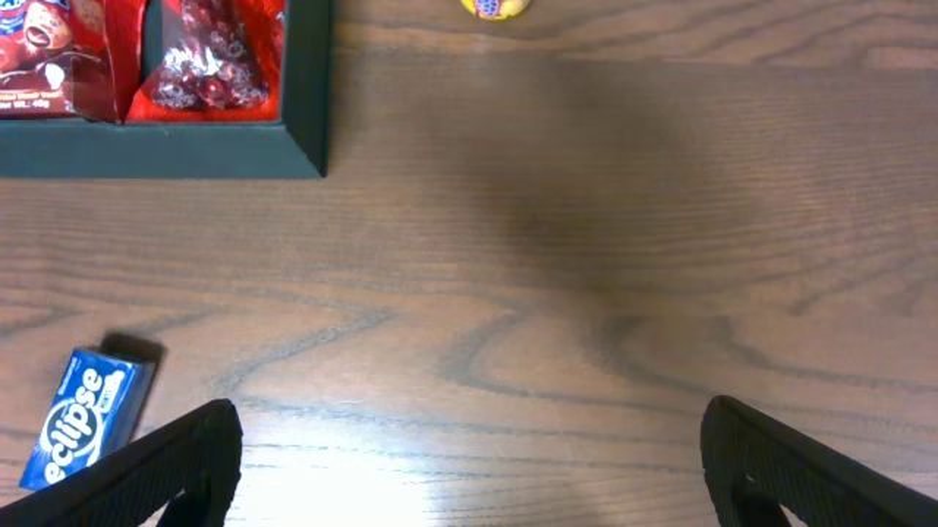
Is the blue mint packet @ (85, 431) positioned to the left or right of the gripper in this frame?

left

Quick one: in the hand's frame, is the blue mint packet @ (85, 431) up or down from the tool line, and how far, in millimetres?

down 119 mm

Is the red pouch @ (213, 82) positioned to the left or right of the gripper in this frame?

left

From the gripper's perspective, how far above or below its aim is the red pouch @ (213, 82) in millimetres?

up 52 mm

